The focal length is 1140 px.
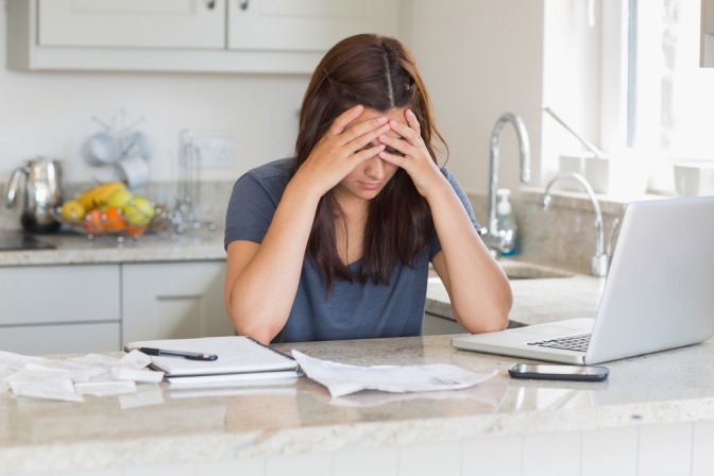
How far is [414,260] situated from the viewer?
6.80ft

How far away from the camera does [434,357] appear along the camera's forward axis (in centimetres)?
168

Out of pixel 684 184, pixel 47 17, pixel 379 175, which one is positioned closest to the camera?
pixel 379 175

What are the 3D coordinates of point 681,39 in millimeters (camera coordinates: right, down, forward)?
(803, -490, 2809)

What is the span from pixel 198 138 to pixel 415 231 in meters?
1.86

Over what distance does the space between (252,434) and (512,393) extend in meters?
0.38

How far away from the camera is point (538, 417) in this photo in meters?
1.33

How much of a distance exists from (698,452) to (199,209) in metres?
2.47

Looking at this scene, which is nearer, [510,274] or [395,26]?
[510,274]

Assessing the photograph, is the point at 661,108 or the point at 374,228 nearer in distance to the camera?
the point at 374,228

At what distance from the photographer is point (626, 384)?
1499 millimetres

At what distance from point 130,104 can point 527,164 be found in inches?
56.9

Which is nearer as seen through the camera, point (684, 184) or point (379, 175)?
point (379, 175)

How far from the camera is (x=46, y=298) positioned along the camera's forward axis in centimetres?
303

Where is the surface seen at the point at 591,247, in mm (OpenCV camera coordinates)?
(600, 23, 2908)

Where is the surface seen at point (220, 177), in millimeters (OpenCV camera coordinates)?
(-458, -201, 3805)

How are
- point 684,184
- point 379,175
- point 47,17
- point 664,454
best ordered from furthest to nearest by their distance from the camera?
point 47,17 → point 684,184 → point 379,175 → point 664,454

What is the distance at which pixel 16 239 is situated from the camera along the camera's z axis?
327 cm

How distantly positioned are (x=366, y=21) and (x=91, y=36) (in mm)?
869

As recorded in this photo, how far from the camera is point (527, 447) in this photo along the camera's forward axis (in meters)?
1.47

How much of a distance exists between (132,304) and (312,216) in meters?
1.37

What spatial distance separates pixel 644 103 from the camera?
3.01 meters

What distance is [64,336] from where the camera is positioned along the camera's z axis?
10.0ft
